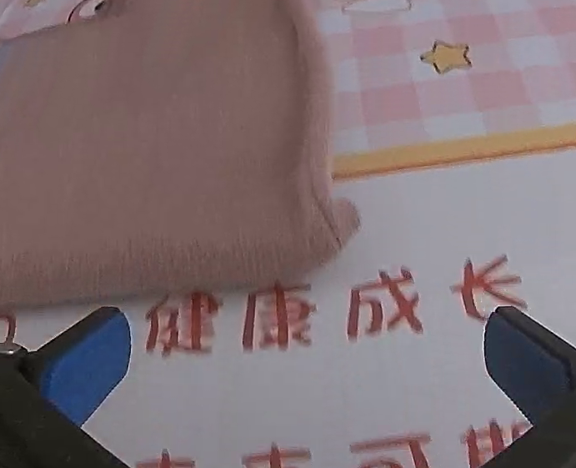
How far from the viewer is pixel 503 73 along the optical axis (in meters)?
0.278

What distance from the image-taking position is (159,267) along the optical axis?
9.19 inches

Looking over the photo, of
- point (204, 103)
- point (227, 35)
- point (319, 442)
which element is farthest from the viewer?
point (227, 35)

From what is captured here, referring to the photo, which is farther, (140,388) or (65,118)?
(65,118)

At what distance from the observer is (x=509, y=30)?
11.79 inches

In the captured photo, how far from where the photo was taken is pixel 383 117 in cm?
27.4

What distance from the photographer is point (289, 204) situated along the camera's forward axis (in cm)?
23.9

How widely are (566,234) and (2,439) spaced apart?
0.664 feet

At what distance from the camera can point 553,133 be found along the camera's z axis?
24.9 centimetres

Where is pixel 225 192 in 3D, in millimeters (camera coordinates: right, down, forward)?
(-25, -17, 252)

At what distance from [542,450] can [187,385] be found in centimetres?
15.9

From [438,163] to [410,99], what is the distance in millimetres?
43

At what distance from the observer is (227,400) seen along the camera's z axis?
203 millimetres

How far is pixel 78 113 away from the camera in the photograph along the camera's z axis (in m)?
0.306

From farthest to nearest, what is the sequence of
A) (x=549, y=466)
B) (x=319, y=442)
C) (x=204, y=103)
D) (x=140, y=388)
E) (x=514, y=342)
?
(x=204, y=103), (x=140, y=388), (x=319, y=442), (x=514, y=342), (x=549, y=466)

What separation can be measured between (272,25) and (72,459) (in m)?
0.288

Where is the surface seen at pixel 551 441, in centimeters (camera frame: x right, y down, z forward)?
(3.1, 2.5, 6.7)

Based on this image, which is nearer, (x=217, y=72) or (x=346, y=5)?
(x=217, y=72)

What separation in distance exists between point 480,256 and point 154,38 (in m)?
0.220

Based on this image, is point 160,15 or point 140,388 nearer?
point 140,388

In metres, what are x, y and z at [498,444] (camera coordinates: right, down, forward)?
(0.063, 0.065, 0.175)

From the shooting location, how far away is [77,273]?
9.44 inches

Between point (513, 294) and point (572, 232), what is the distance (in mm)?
36
